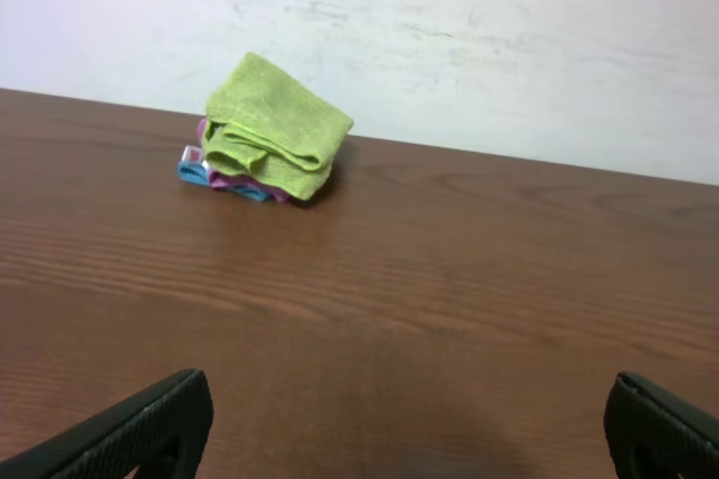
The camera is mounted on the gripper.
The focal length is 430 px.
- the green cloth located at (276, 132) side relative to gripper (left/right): Left
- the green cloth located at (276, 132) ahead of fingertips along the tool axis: 338 mm
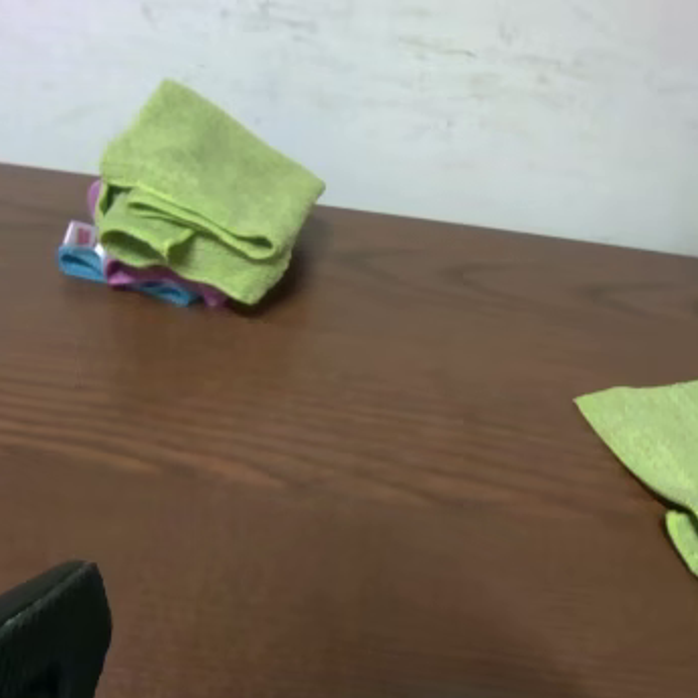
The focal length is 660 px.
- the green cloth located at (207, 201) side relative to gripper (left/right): Left
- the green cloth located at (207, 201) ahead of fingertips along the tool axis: 338 mm
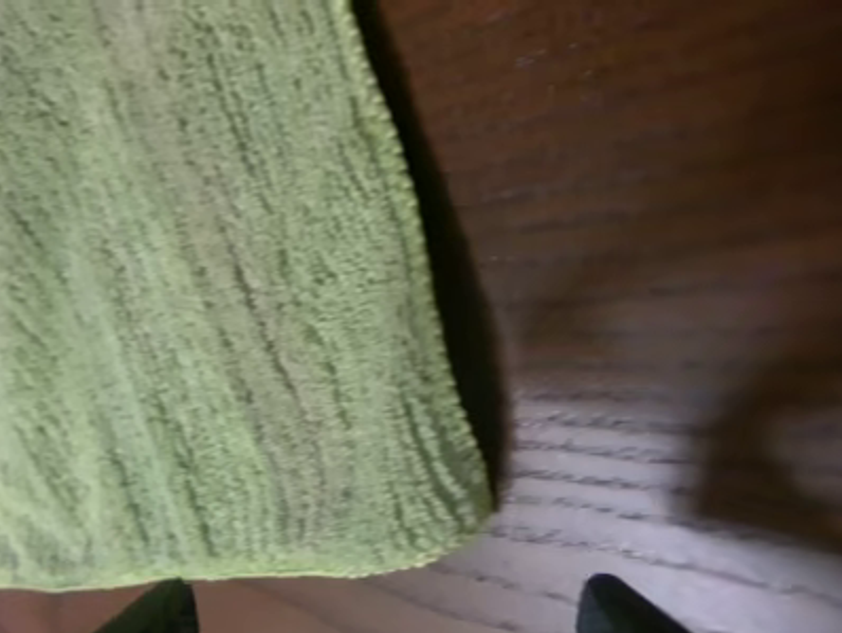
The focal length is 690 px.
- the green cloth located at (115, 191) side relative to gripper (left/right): Left
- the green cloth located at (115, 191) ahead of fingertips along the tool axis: 99 mm
